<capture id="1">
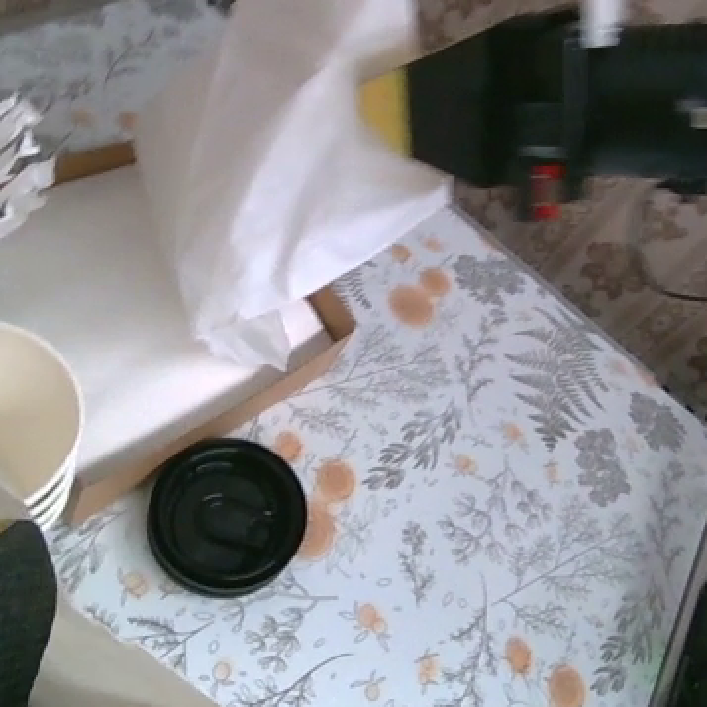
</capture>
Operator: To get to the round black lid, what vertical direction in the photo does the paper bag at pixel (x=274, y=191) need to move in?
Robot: down
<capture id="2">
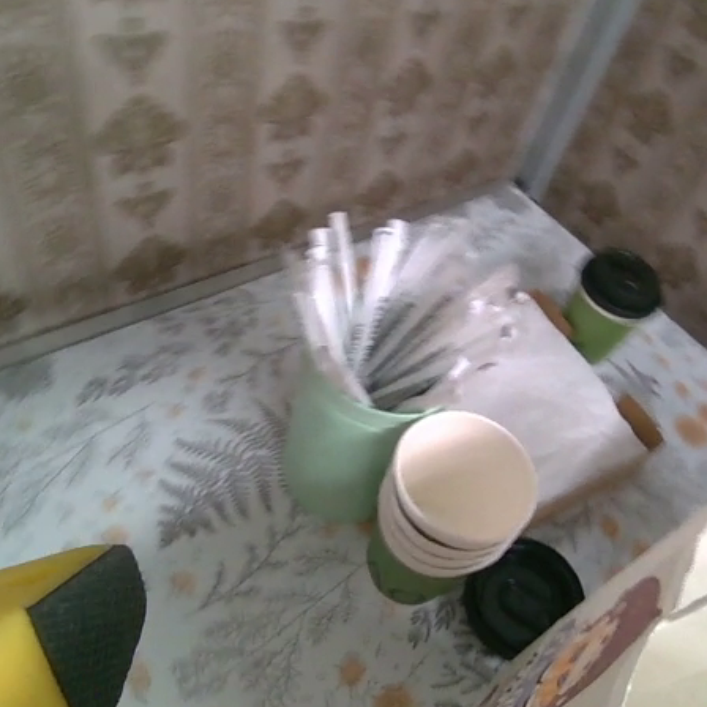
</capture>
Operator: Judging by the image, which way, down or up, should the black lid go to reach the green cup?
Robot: up
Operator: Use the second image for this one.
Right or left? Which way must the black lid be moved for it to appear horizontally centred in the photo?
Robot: left
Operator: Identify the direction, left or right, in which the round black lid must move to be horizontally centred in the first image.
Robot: right
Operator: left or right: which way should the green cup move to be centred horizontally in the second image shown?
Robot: left
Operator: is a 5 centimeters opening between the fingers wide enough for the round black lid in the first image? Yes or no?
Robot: no
